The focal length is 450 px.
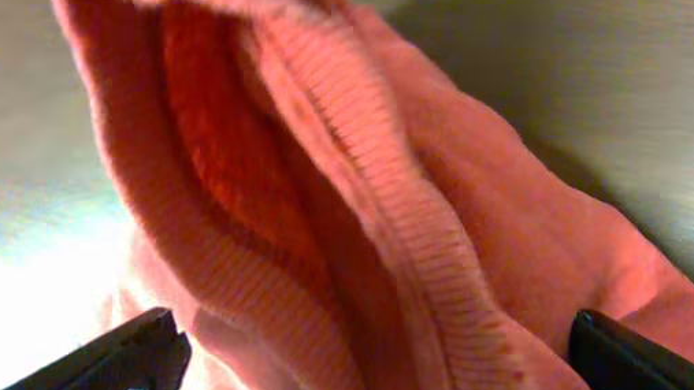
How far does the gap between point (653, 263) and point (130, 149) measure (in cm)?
12.4

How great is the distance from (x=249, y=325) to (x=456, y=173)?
0.056m

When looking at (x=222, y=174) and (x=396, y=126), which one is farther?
(x=222, y=174)

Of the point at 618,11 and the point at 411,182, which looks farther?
the point at 618,11

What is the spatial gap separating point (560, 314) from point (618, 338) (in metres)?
0.014

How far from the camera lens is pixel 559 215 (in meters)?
0.104

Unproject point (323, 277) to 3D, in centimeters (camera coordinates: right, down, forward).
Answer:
(-0.5, 1.8, 9.9)

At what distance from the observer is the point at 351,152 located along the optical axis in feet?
0.265

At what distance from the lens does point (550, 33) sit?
0.112 metres

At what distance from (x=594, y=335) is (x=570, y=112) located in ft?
0.191

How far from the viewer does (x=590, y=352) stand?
88 millimetres

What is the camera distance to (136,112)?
9.4 centimetres

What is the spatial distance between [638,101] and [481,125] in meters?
0.040

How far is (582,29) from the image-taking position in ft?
0.358

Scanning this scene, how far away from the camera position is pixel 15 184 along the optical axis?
0.700 ft

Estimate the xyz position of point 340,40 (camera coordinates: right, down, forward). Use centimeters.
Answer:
(-0.1, -2.7, 7.9)

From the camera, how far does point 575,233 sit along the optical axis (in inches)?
4.09

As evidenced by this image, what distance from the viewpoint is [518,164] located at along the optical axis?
0.351ft

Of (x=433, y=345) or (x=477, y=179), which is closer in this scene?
(x=433, y=345)

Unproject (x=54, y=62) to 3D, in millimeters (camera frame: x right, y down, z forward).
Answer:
(-119, -54, 187)

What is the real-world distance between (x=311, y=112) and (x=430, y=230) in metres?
0.030
